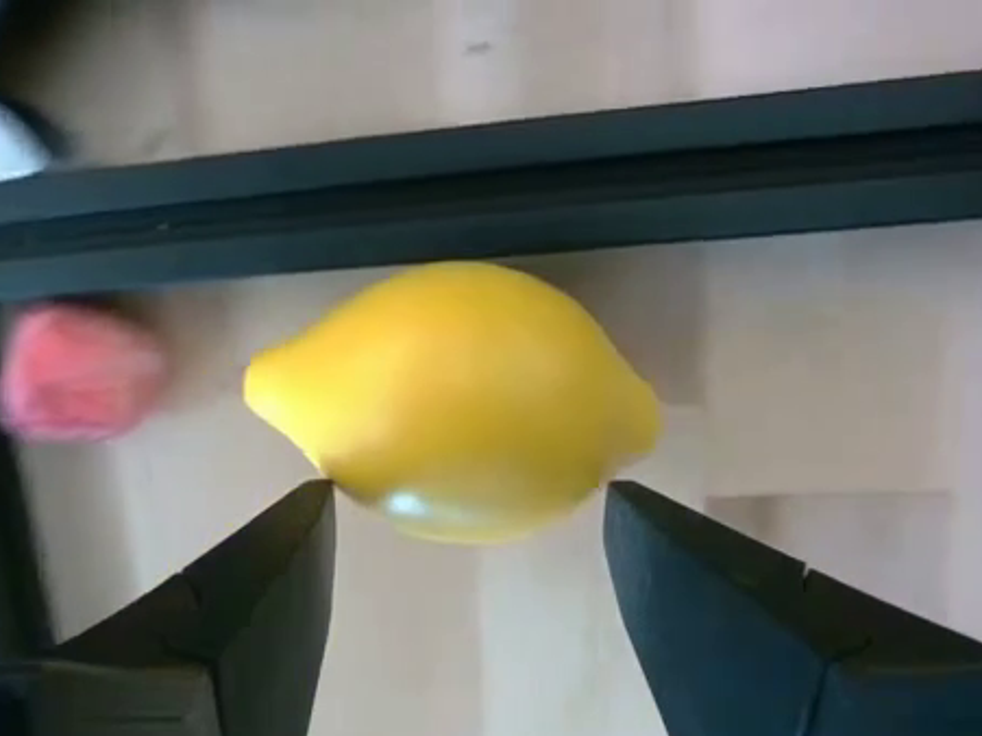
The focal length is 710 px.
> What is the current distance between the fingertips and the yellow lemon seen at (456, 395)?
2.2 cm
